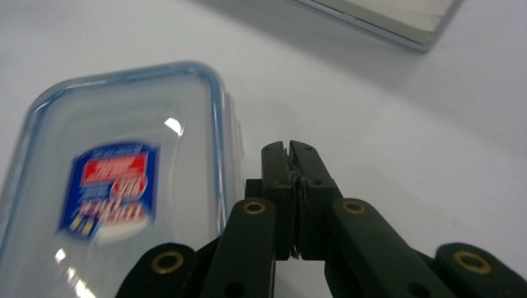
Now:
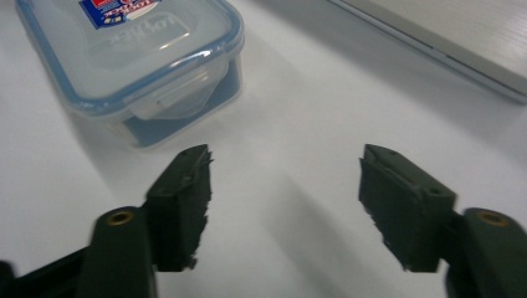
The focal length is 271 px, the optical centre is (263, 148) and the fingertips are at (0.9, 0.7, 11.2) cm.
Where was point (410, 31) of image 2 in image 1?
[322, 0]
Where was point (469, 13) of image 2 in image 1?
out of view
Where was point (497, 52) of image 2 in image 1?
[395, 8]
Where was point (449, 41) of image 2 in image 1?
[355, 5]
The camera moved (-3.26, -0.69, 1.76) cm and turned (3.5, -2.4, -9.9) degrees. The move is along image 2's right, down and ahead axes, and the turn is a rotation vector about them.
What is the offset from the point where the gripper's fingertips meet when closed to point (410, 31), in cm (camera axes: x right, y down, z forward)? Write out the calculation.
In image 1: (322, 0)
Lens distortion: small
Corrected for the turn = (322, 0) rotated by (-3.5, 2.4, 9.9) degrees = (355, 32)
Parallax in x = 355 − 410 = -55 px
Pixels from centre = 355 − 263 = 92 px
Depth = (focal length × move right − pixels from centre × move ahead) ÷ parallax = (271 × (-3.26) − 92 × 1.76) ÷ (-55) = (-883.46 − 161.92) ÷ (-55) = -1045.38 ÷ (-55) = 19.0 cm
Right of the camera ≈ 10.5 cm
Down from the camera ≈ -8.3 cm
Offset = (right, down, depth) − fingertips = (10.5, -8.3, 19.0) − (0.9, 0.7, 11.2) = (9.6, -9.0, 7.8) cm
Is that point where the fingertips would close? no
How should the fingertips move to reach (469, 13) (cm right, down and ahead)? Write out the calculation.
In image 1: out of view, so can't triangulate
Estimated depth ≈ 18.6 cm
Right of the camera ≈ 14.3 cm
Down from the camera ≈ -9.4 cm
Offset = (right, down, depth) − fingertips = (14.3, -9.4, 18.6) − (0.9, 0.7, 11.2) = (13.4, -10.1, 7.4) cm
Is that point where the fingertips would close? no
